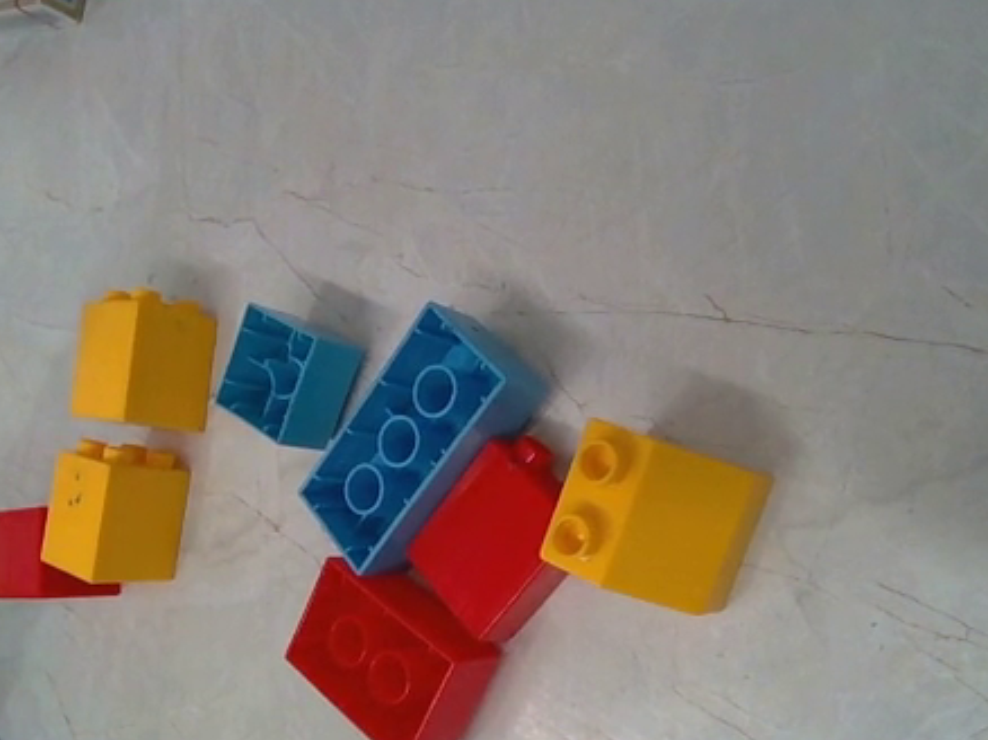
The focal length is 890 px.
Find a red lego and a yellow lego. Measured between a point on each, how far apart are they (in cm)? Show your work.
Red lego: at (377, 646), depth ≈ 22.1 cm
Yellow lego: at (655, 517), depth ≈ 17.6 cm
Gap in the image plane ≈ 6.7 cm
Depth gap = 22.1 − 17.6 = 4.5 cm
Distance = √(gap in the image plane² + depth gap²) = √(6.7² + 4.5²) = 8.1 cm
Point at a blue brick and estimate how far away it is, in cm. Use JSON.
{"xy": [454, 391], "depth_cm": 21.1}
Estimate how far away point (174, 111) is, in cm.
32.4
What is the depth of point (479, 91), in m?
0.241
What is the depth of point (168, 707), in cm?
30.3
